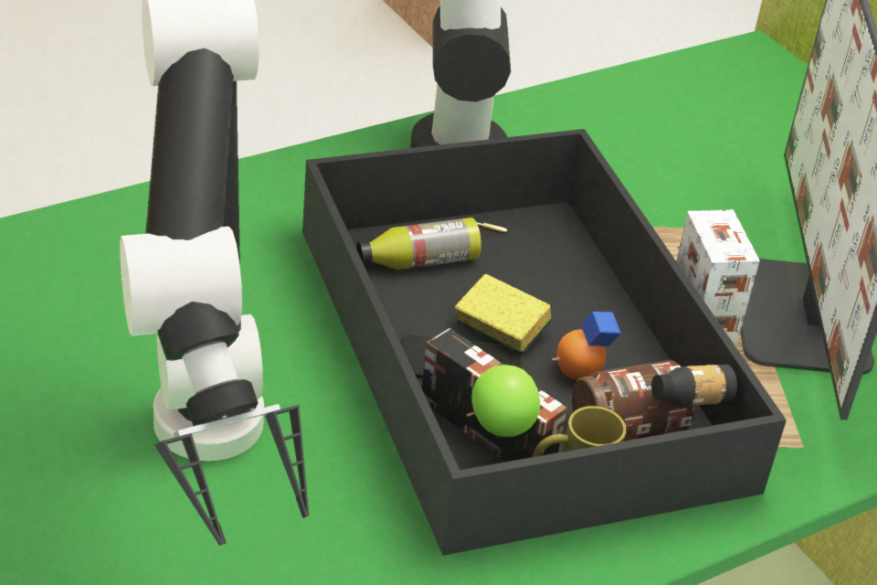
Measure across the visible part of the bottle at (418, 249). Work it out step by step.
True span ~ 5.4 cm
Opposite edges: (416, 225), (421, 266)
Apparent span = sqrt((421 - 416)**2 + (266 - 225)**2) = 41 px
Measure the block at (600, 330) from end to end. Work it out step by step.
True span ~ 4.5 cm
Opposite edges: (594, 312), (606, 345)
Apparent span = sqrt((606 - 594)**2 + (345 - 312)**2) = 35 px
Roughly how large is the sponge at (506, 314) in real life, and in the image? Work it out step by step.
True span ~ 10.9 cm
Opposite edges: (466, 295), (541, 332)
Apparent span = sqrt((541 - 466)**2 + (332 - 295)**2) = 84 px
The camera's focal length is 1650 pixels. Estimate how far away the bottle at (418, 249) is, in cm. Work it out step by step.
Depth = focal length * true span / apparent span = 1650 * 5.4 / 41 = 217.3 cm
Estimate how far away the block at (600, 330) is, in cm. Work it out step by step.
Depth = focal length * true span / apparent span = 1650 * 4.5 / 35 = 212.1 cm
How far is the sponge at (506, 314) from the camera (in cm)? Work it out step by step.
Depth = focal length * true span / apparent span = 1650 * 10.9 / 84 = 214.1 cm
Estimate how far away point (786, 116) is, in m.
2.60
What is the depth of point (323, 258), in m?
2.15
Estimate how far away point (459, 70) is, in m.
2.27
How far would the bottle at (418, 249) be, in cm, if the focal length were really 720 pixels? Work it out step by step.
Depth = focal length * true span / apparent span = 720 * 5.4 / 41 = 94.8 cm
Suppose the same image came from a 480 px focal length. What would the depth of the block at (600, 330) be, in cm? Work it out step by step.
Depth = focal length * true span / apparent span = 480 * 4.5 / 35 = 61.7 cm
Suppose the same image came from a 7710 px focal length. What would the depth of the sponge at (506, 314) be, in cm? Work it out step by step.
Depth = focal length * true span / apparent span = 7710 * 10.9 / 84 = 1000.5 cm
